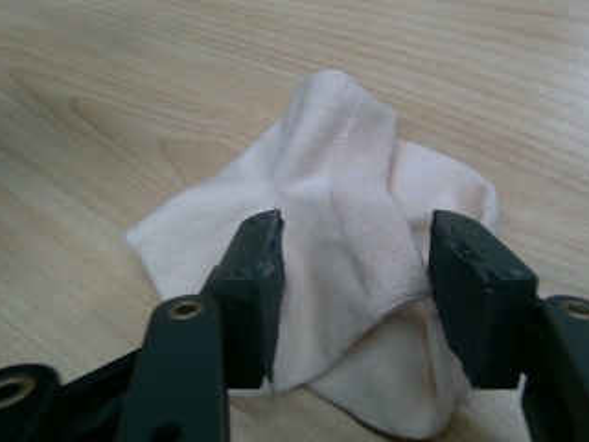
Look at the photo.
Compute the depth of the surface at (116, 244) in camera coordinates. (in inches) Maybe 5.7 in.
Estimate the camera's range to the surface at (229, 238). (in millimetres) Roughly 105 mm from the viewpoint.
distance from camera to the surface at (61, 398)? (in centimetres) Looks like 5.8 cm.
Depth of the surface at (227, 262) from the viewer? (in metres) Estimated at 0.075 m.
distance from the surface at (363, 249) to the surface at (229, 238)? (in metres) Around 0.036 m, point to point.
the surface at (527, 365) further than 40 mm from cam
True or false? true
